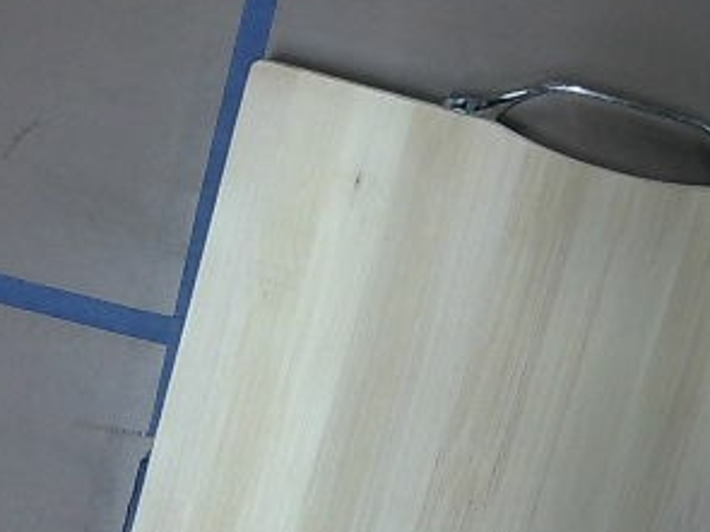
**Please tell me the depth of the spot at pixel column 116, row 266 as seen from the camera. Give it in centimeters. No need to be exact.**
39

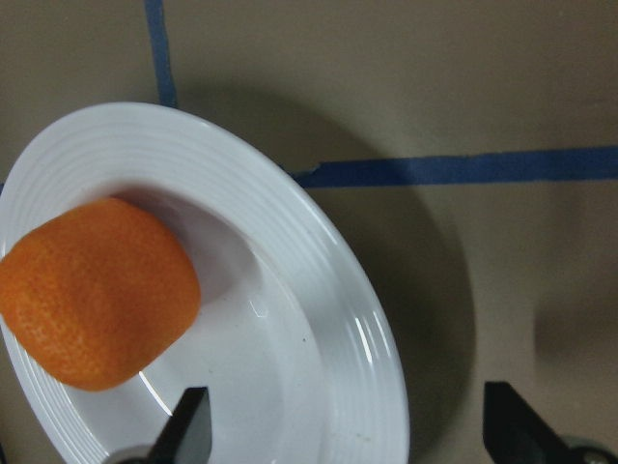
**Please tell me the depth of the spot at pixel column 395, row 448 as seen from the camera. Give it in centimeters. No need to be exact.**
16

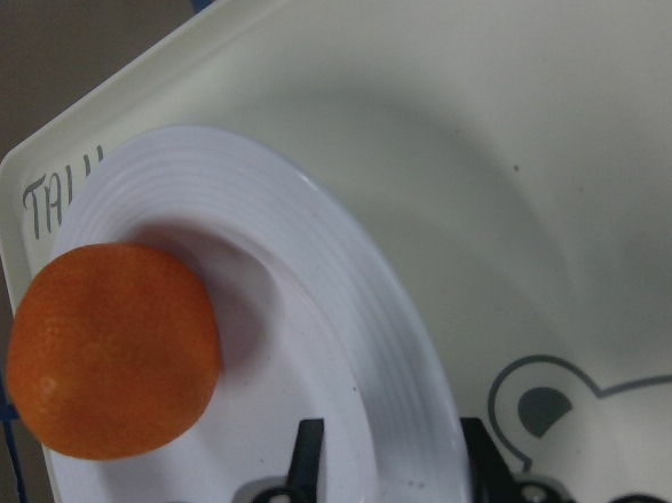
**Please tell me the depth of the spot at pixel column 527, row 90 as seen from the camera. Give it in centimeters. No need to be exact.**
16

